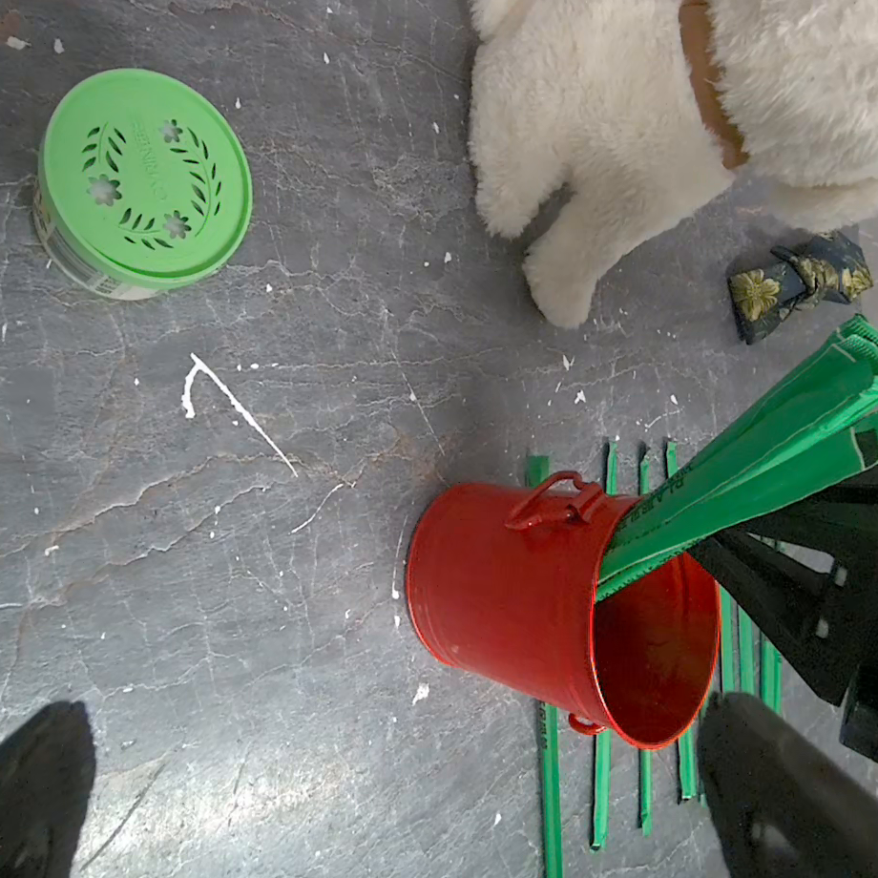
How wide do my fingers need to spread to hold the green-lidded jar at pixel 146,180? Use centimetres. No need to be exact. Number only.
7
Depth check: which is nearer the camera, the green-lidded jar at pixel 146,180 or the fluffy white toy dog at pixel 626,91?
green-lidded jar
